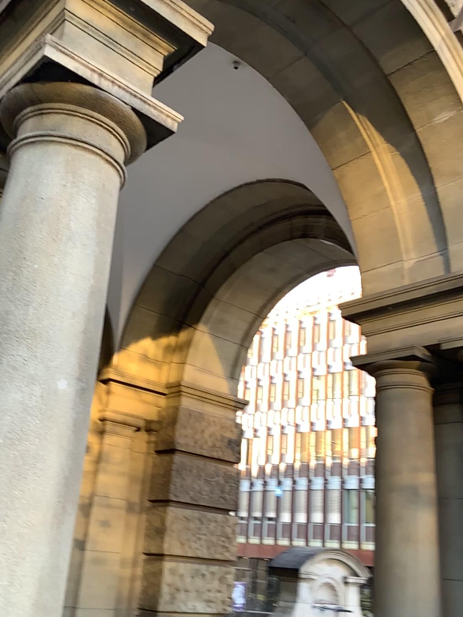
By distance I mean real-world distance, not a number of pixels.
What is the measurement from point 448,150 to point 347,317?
130 cm

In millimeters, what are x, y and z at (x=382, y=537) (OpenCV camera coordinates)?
(910, 1381, 4068)

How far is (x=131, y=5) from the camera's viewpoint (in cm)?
221

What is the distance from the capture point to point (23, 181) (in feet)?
6.52

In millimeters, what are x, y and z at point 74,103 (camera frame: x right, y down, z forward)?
(-491, -641, 2071)

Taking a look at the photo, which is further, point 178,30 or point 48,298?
point 178,30

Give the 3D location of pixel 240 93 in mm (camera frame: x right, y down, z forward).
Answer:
(67, -1514, 4705)

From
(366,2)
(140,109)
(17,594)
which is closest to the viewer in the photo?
(17,594)

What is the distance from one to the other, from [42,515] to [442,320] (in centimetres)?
317

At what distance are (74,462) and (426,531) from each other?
2.85 metres

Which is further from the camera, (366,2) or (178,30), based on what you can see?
(366,2)

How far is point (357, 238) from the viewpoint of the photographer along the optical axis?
16.0 ft

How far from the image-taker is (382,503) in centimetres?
412

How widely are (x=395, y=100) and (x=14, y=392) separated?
136 inches

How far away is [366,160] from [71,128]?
3011 millimetres

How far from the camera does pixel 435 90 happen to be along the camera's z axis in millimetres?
4138

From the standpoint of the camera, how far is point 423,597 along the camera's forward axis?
387 centimetres

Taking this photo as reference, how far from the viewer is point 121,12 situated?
2.21 m

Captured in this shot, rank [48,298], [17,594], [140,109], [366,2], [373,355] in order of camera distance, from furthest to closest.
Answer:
[373,355] > [366,2] > [140,109] > [48,298] > [17,594]

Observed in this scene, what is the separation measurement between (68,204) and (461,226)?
3034 millimetres

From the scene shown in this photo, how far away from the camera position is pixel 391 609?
154 inches

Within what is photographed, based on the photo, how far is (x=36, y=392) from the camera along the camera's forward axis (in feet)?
5.75
